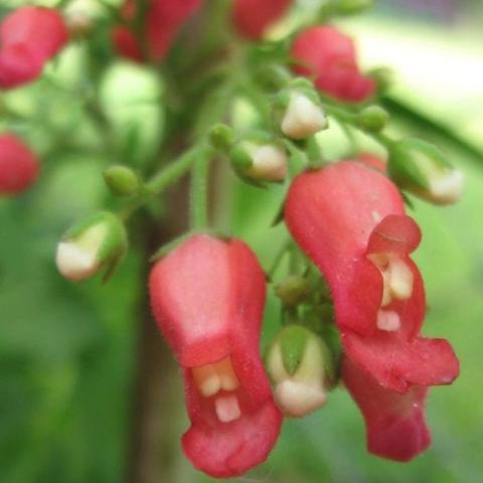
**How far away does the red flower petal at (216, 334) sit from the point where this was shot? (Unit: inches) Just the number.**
4.7

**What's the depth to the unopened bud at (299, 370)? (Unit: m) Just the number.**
0.120

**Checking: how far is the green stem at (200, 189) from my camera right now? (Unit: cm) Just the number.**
12.4

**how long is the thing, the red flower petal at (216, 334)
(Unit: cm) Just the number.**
1.1

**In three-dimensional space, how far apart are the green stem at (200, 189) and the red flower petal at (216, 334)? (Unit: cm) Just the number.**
0.9

